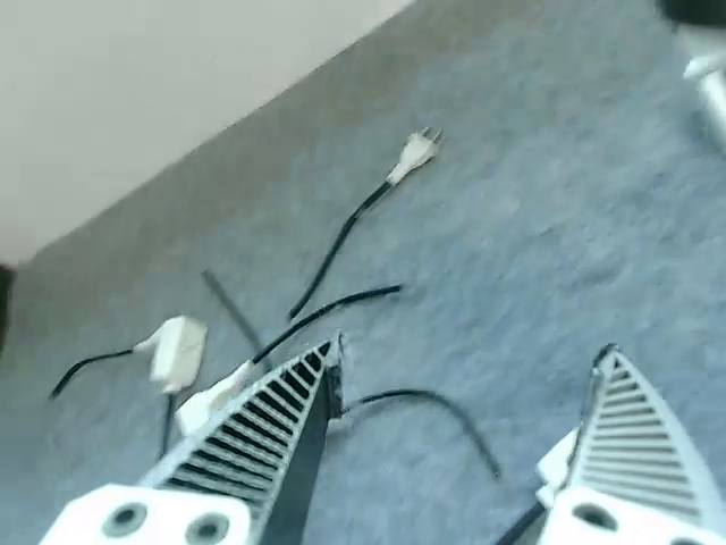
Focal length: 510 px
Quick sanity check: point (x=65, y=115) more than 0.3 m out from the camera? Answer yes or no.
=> yes
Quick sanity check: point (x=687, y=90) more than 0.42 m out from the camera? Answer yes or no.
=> no
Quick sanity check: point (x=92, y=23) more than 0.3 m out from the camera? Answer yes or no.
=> yes
